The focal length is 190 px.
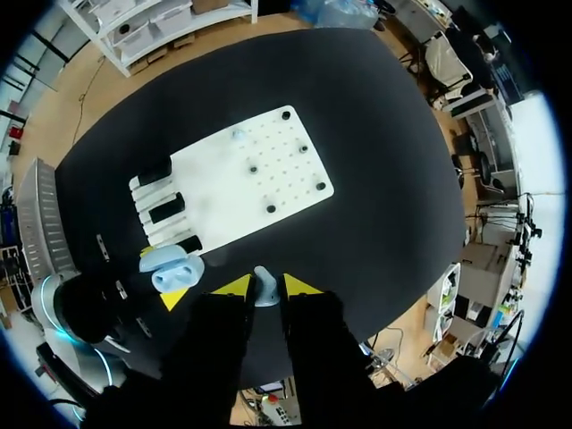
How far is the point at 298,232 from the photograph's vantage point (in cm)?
27.8

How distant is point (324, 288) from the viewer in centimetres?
28.4

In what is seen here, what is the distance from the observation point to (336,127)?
28.1cm

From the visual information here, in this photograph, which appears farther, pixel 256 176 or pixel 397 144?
pixel 397 144

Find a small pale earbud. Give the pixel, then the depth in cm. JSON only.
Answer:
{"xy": [264, 291], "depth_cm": 9.8}

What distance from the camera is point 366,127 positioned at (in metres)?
0.287

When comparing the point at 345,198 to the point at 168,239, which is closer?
the point at 168,239

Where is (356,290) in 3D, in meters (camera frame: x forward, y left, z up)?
(0.290, -0.144, -0.144)

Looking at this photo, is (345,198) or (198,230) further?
(345,198)

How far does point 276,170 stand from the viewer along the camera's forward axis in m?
0.268

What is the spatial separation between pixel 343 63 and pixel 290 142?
23.0 cm

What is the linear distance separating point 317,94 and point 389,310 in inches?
17.47

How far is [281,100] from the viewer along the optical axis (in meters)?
0.272

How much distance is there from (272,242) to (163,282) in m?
0.167

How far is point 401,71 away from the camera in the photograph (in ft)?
0.987

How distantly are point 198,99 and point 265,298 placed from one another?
0.308 m

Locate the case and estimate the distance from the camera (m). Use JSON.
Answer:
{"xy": [170, 266], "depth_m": 0.140}

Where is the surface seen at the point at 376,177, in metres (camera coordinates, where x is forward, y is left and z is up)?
(0.290, -0.176, 0.054)

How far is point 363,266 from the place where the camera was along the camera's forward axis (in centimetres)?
29.0
